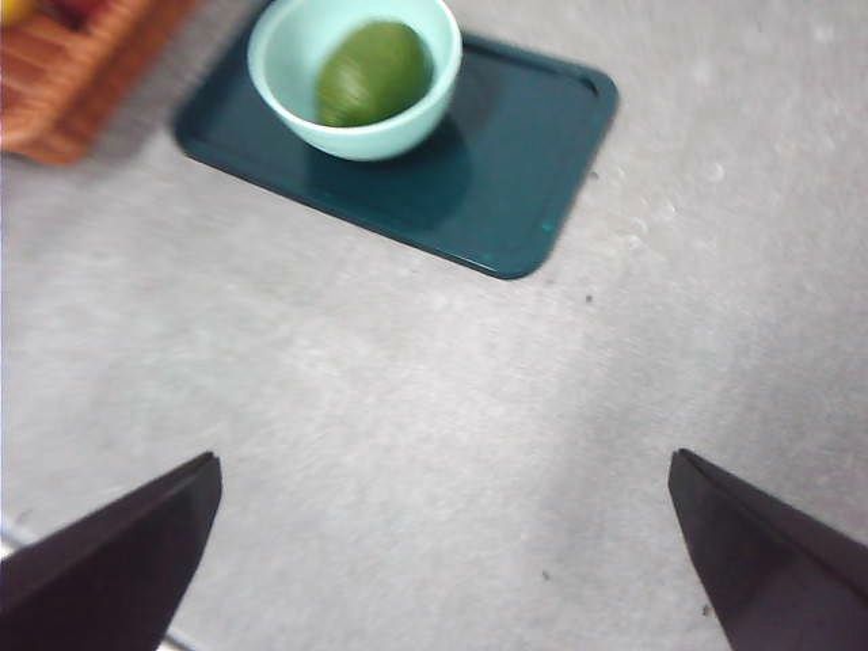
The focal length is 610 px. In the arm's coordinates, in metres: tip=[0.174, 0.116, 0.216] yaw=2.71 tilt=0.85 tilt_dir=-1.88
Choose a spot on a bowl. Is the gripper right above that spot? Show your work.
Bowl: pixel (293, 94)
Going straight down, the gripper lands at: (497, 570)
Offset right in the picture ≈ -0.111 m
Offset up in the picture ≈ 0.260 m
Picture right, in the arm's axes = (cos(yaw), sin(yaw)) = (cos(2.71), sin(2.71)) = (-0.908, 0.418)
Picture up, in the arm's axes = (-sin(yaw), cos(yaw)) = (-0.418, -0.908)
Move = offset right · picture right + offset up · picture up = -0.111 · (-0.908, 0.418) + 0.260 · (-0.418, -0.908) = (-0.008, -0.282) m
Goal = tip + move = (0.174, 0.116) + (-0.008, -0.282) = (0.166, -0.166) m
Distance to move = √((-0.008)² + (-0.282)²) = 0.282 m
Lined up (within 0.02 m)? 0.282 ≥ 0.02, so no
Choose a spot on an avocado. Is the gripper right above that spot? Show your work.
Avocado: pixel (372, 72)
Going straight down, the gripper lands at: (497, 570)
Offset right in the picture ≈ -0.060 m
Offset up in the picture ≈ 0.257 m
Picture right, in the arm's axes = (cos(yaw), sin(yaw)) = (cos(2.71), sin(2.71)) = (-0.908, 0.418)
Picture up, in the arm's axes = (-sin(yaw), cos(yaw)) = (-0.418, -0.908)
Move = offset right · picture right + offset up · picture up = -0.060 · (-0.908, 0.418) + 0.257 · (-0.418, -0.908) = (-0.053, -0.258) m
Goal = tip + move = (0.174, 0.116) + (-0.053, -0.258) = (0.121, -0.142) m
Distance to move = √((-0.053)² + (-0.258)²) = 0.263 m
Lined up (within 0.02 m)? 0.263 ≥ 0.02, so no
